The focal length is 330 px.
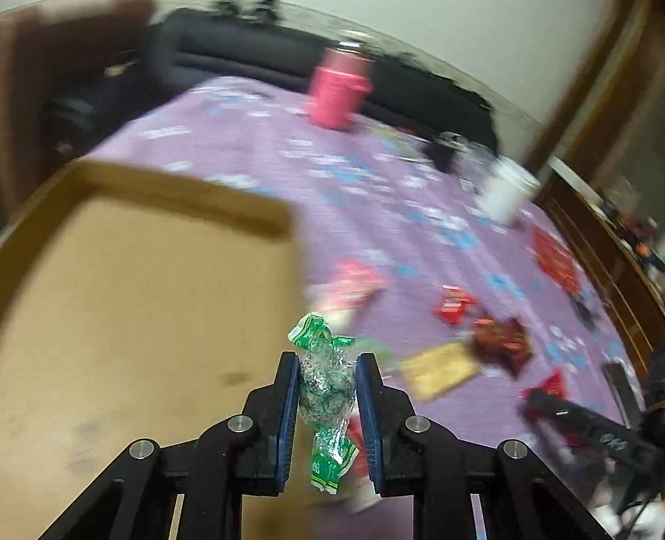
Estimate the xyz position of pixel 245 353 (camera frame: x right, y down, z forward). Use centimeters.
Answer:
(-5.5, 5.2, 19.5)

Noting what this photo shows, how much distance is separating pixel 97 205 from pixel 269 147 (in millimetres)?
243

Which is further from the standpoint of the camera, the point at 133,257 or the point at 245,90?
the point at 245,90

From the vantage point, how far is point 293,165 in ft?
1.294

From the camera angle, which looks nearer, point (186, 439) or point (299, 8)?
point (186, 439)

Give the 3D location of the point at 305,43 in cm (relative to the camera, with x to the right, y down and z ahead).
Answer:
(-11.7, -103.2, 121.5)

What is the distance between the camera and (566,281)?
0.474 meters

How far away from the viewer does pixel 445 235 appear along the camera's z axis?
1.329 ft

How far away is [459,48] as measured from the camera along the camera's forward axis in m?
1.343

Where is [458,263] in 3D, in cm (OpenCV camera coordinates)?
(15.3, -0.9, 37.5)

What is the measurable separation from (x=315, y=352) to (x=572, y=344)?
438 mm

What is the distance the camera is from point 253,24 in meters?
1.154

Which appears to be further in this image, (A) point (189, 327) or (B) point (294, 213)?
(B) point (294, 213)

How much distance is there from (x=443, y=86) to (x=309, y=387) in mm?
1702

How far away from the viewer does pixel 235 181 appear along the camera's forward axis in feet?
1.055

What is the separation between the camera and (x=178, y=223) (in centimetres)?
24.8

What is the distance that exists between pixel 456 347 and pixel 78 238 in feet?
1.061

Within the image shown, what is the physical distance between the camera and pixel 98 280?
0.590 ft

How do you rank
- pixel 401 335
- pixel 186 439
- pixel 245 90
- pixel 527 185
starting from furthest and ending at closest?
pixel 245 90, pixel 527 185, pixel 401 335, pixel 186 439

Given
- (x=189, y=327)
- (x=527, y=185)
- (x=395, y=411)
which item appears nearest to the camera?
(x=395, y=411)

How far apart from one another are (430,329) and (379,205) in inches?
7.07

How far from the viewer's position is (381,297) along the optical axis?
0.284 meters

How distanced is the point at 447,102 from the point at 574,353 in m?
1.430
